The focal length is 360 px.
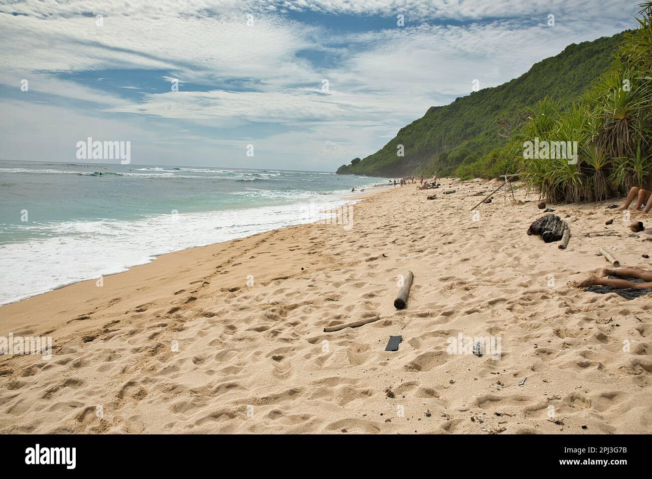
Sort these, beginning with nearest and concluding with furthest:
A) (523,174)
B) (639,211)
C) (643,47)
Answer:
(639,211), (643,47), (523,174)

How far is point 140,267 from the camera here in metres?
7.94

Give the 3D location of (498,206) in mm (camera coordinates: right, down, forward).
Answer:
(5133, -994, 10727)

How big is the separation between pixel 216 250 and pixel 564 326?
7924mm

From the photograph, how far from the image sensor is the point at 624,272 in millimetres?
4164

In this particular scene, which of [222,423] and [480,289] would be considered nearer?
[222,423]

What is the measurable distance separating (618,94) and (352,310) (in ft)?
25.8

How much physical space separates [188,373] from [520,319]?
11.3 feet

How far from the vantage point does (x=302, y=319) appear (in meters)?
4.60

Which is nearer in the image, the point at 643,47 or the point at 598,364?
the point at 598,364

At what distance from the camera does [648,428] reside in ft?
7.06

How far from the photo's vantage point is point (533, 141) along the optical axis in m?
10.3

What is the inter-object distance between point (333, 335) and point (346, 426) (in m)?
1.51

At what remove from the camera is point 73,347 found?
4227 millimetres

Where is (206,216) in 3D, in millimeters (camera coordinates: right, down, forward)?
(-5471, -1067, 16469)

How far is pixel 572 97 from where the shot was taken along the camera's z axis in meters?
39.4

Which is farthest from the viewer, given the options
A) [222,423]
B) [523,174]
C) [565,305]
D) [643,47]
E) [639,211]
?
[523,174]

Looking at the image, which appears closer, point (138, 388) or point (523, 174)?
point (138, 388)

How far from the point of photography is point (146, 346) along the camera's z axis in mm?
4141

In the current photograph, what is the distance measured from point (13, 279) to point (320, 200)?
19288 millimetres

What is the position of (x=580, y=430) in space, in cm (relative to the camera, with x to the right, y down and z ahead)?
(155, 117, 220)

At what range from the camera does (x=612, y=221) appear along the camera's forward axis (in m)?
6.47
